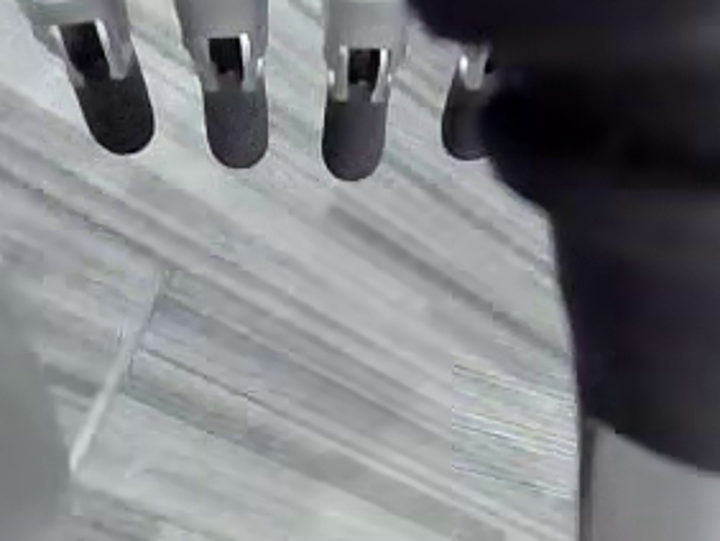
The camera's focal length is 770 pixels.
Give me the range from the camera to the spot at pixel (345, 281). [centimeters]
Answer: around 65.9 cm
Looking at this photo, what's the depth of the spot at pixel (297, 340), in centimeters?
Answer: around 63.5 cm
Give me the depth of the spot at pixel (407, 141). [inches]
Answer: around 27.4 in
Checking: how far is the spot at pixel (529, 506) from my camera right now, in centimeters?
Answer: around 73.4 cm
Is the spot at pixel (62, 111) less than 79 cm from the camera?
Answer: yes
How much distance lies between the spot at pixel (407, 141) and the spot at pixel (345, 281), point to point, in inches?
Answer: around 5.5 in
